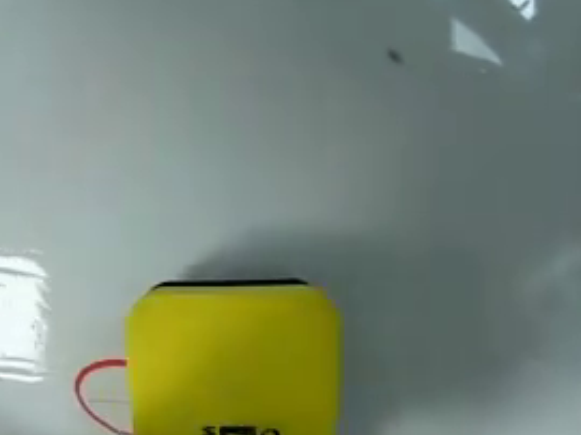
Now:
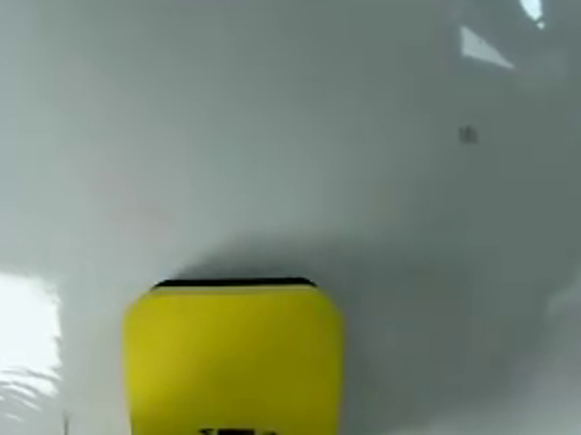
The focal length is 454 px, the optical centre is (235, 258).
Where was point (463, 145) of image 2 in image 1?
[447, 125]
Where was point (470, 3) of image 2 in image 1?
out of view
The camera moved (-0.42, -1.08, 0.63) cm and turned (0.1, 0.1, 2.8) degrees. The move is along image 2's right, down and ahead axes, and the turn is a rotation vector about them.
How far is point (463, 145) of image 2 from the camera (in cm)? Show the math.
In image 1: (447, 125)
Lens distortion: too large to triangulate
Depth: about 12.3 cm
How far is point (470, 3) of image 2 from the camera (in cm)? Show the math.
In image 1: out of view, so can't triangulate
Depth: about 11.8 cm
